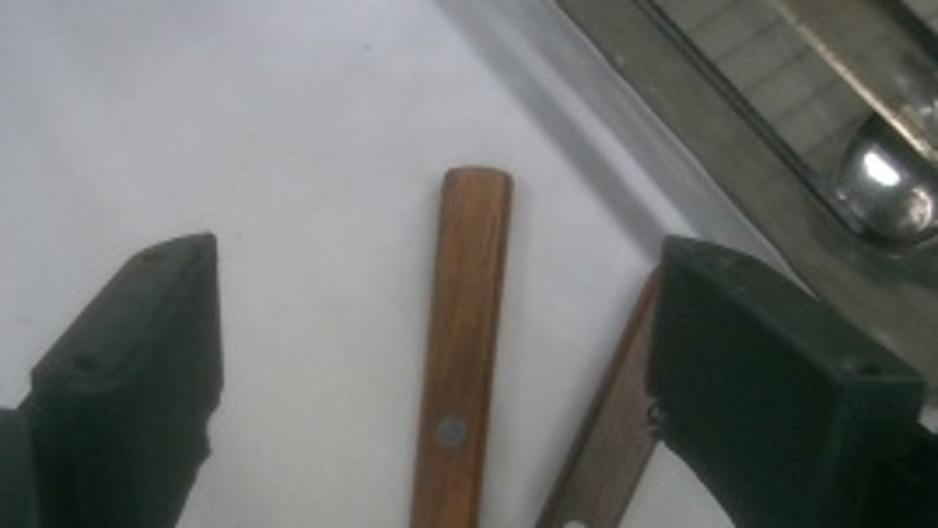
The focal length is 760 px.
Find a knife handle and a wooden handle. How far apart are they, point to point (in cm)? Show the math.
Knife handle: pixel (477, 187), depth ≈ 17.6 cm
Wooden handle: pixel (610, 449), depth ≈ 15.6 cm
Offset across the image ≈ 6.0 cm
Depth offset = 17.6 - 15.6 = 2.0 cm
Distance = sqrt(offset across the image^2 + depth offset^2) = sqrt(6.0^2 + 2.0^2) = 6.3 cm
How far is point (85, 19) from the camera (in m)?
0.214
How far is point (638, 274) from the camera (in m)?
0.176
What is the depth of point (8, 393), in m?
0.183
